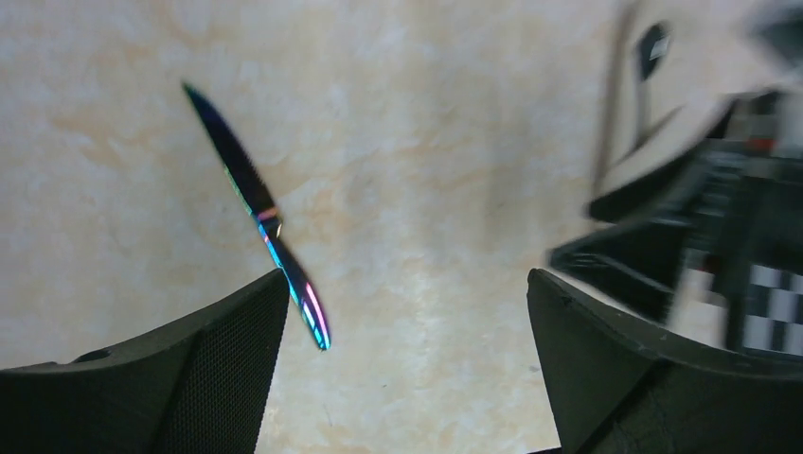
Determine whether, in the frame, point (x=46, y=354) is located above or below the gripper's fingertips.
Below.

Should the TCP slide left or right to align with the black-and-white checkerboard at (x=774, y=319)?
Right.

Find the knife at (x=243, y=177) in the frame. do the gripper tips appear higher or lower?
Lower.

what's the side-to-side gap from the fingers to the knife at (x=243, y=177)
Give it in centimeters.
Left by 12.0 cm.

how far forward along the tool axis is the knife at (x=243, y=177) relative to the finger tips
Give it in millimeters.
137 mm.

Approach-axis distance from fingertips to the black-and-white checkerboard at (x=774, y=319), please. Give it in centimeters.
1.3 cm.

